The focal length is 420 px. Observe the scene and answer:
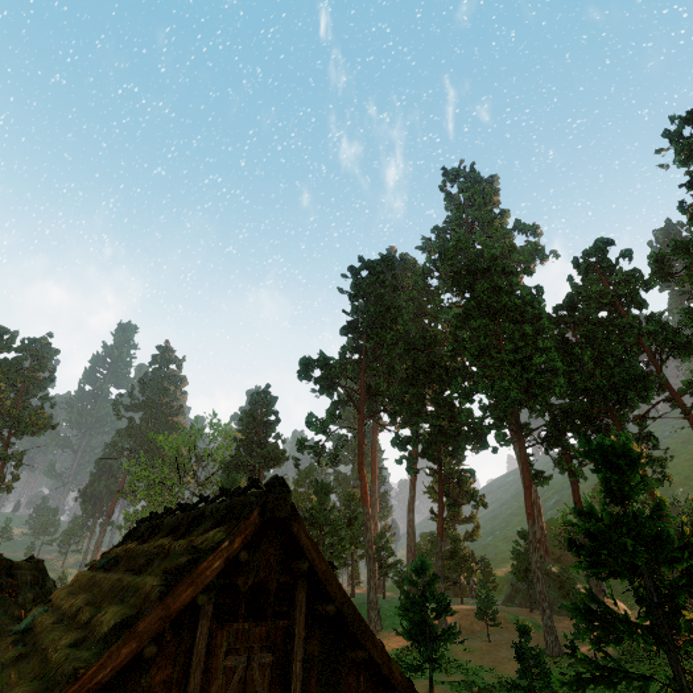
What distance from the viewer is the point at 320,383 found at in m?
43.4

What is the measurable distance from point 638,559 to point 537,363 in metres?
22.8

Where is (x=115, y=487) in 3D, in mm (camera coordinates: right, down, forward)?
(-40570, 24671, 76343)

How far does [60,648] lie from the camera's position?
8.41 m

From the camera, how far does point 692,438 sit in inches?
2667

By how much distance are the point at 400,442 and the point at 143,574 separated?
28383 mm

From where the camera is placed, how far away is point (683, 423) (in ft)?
251

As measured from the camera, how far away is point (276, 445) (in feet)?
173

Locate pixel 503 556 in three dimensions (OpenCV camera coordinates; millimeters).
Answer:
(23175, 30697, 63375)

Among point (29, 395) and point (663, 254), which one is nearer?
point (663, 254)

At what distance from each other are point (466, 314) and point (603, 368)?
10.8 m

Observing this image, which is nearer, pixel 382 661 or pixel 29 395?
pixel 382 661

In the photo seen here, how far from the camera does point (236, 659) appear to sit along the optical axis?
8.42 meters

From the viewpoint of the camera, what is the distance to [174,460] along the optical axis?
58038mm

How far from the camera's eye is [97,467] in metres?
79.4

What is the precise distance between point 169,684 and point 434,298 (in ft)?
180

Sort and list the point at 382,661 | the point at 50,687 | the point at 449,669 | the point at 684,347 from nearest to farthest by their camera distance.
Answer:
the point at 50,687 < the point at 382,661 < the point at 449,669 < the point at 684,347

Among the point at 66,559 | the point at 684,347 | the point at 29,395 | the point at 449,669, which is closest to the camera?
the point at 449,669

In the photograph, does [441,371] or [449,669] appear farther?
[441,371]

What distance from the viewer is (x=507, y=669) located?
86.1 feet

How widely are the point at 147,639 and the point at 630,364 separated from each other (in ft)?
117

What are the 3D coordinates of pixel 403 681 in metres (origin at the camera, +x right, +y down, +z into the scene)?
(1.25, 7.30, 9.60)

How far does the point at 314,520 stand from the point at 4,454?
48.0 m
